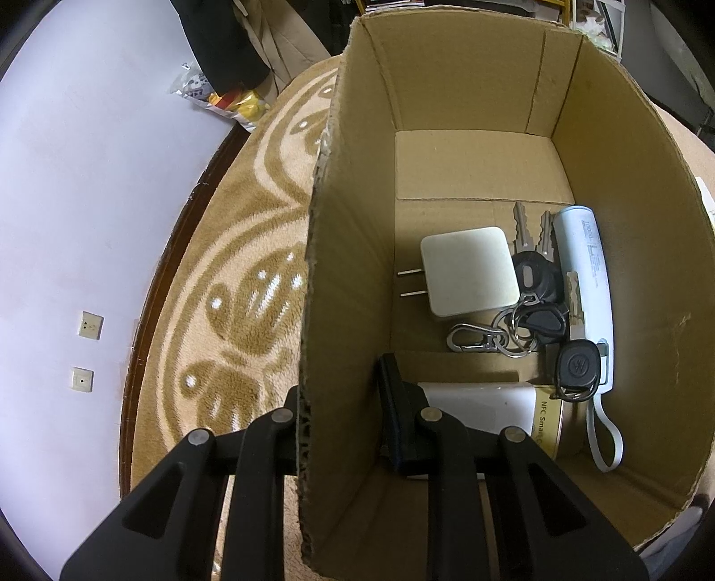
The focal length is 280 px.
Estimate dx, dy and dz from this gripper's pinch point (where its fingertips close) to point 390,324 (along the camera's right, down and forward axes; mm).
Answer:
(21, -16, 26)

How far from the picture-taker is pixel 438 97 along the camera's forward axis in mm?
152

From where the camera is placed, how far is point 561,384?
104mm

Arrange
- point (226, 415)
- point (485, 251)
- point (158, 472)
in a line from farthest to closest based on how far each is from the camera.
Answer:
point (226, 415) → point (485, 251) → point (158, 472)

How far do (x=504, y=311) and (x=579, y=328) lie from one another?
4.7 cm

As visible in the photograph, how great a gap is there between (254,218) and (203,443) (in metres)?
0.221

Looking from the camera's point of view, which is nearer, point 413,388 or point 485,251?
point 413,388

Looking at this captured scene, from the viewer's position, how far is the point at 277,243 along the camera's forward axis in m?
0.223

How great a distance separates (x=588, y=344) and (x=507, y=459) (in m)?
0.095

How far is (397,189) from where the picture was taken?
0.597 feet

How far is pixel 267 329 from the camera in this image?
7.89 inches

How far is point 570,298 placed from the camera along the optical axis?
119 millimetres

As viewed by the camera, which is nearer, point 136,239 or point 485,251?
point 485,251

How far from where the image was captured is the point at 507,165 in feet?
0.540

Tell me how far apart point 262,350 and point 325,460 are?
0.146 metres

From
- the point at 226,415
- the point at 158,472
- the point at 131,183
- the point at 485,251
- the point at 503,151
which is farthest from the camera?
the point at 131,183

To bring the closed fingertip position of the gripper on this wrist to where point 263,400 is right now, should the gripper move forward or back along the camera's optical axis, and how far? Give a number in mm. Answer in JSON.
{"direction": "forward", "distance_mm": 54}

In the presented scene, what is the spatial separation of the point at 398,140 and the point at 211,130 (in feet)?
3.378

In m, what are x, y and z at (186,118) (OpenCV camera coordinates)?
(-0.611, -0.634, 0.720)

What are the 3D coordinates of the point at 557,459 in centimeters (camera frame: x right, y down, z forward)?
(12.4, 10.2, 10.9)

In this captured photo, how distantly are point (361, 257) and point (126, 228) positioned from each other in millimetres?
985

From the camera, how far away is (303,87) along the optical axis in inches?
12.46

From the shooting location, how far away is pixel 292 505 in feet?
0.485

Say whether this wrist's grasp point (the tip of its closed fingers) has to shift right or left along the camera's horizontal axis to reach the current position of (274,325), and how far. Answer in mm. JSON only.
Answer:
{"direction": "left", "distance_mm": 59}

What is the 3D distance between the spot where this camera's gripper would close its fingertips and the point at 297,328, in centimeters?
7.1

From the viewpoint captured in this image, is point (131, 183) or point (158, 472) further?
point (131, 183)

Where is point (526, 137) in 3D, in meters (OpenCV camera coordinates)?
(0.139, -0.124, 0.164)
